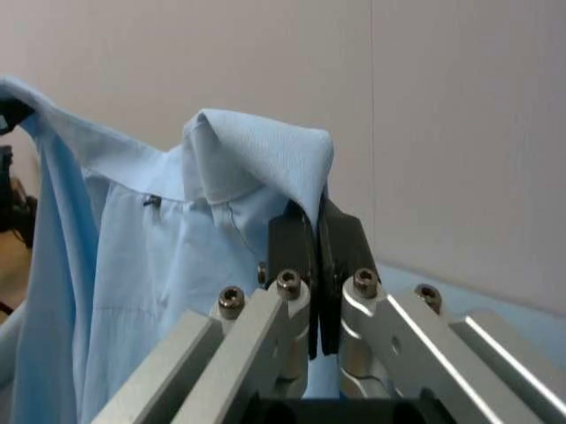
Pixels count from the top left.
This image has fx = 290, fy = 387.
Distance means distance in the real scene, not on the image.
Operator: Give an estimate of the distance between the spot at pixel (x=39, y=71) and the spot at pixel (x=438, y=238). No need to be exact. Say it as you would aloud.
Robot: One hundred fifty-two centimetres.
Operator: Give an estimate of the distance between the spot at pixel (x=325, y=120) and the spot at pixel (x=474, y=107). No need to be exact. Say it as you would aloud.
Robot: Thirty-one centimetres.
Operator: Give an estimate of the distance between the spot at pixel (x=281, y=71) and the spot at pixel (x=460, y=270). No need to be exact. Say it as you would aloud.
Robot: Fifty-four centimetres.
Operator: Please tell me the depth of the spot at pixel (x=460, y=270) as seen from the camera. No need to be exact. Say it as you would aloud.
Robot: Fifty-nine centimetres.
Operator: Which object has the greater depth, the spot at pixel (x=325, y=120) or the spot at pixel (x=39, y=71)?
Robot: The spot at pixel (x=39, y=71).
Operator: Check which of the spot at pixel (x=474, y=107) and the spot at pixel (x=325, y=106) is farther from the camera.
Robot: The spot at pixel (x=325, y=106).
